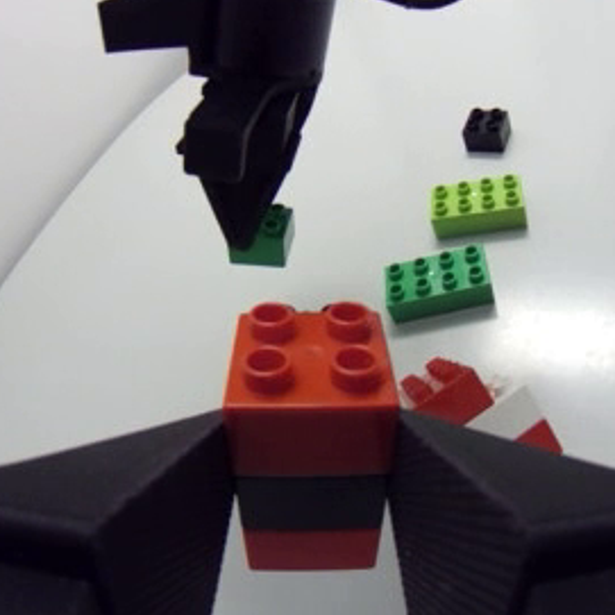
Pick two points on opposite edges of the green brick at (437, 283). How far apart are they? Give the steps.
Actual span ≈ 6.2 cm
Edge pixels: (386, 295), (488, 272)
Span in pixels = √((488 − 386)² + (295 − 272)²) = 105 px
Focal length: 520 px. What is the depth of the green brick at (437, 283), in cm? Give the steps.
Depth = focal length × actual span ÷ span in pixels = 520 × 6.2 ÷ 105 = 30.7 cm
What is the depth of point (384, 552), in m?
0.226
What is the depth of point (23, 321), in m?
0.512
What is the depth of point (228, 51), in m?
0.193
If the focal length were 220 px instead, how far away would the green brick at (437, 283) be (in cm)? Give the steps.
Depth = focal length × actual span ÷ span in pixels = 220 × 6.2 ÷ 105 = 13.0 cm
